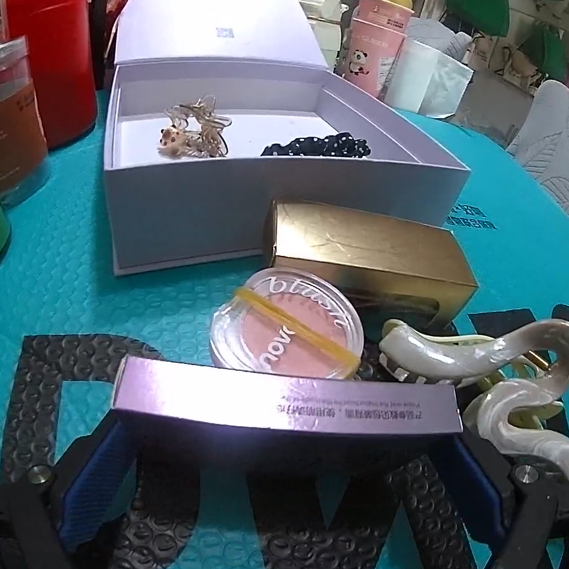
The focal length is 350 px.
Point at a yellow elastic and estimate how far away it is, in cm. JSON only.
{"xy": [244, 293], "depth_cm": 12.4}
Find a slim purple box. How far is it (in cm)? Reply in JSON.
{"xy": [196, 412], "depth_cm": 7.3}
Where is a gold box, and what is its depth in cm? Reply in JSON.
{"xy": [387, 263], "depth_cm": 14.5}
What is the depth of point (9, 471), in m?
0.090
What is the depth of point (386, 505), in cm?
11.3
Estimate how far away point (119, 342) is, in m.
0.139
